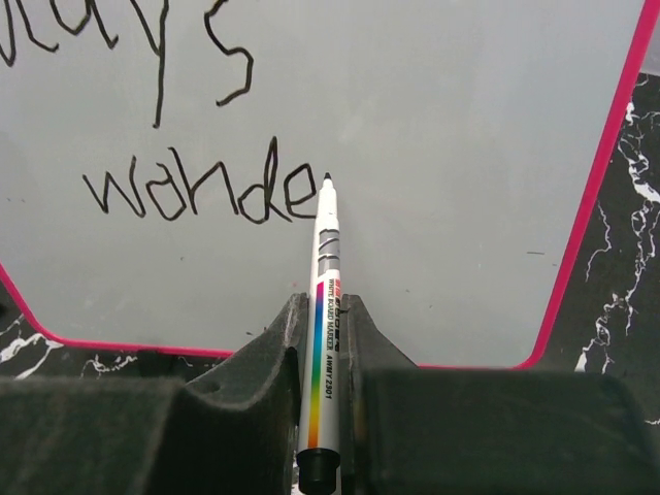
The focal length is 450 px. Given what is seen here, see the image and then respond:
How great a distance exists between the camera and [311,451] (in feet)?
0.34

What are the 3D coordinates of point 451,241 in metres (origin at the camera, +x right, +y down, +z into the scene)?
(0.063, -0.003, 0.229)

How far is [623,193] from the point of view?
1.247ft

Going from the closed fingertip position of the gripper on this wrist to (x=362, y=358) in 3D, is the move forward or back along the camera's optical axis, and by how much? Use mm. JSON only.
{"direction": "back", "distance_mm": 61}

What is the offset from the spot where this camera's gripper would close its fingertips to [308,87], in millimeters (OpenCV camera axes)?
(-8, -88, 45)

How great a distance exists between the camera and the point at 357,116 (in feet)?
0.65

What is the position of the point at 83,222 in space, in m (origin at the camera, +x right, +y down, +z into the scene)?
(-0.141, -0.014, 0.261)

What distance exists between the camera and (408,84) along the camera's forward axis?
0.610 ft

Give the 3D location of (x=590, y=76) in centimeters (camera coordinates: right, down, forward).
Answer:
(10.3, -6.7, 17.1)

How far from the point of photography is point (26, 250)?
0.28 m

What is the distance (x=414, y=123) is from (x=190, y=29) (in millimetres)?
102

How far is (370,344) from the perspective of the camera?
96mm

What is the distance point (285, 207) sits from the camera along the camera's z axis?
23.4 cm

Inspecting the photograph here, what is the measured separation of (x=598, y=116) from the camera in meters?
0.18

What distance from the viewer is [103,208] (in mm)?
253

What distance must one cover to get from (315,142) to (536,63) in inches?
3.88

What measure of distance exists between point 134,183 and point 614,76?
227 millimetres

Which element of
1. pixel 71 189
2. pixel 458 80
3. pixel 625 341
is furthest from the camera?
pixel 625 341

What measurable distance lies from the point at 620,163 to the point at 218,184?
0.37 m

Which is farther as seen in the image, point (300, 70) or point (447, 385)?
point (300, 70)

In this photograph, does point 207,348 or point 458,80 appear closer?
point 458,80

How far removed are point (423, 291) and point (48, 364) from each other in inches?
11.38

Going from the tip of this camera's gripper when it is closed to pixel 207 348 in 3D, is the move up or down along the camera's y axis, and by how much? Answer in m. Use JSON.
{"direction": "down", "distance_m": 0.050}

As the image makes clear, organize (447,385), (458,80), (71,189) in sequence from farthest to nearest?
(71,189)
(458,80)
(447,385)

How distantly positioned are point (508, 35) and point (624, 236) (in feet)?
0.88

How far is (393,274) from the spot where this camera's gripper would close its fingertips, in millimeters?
106

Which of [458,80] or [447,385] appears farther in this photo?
[458,80]
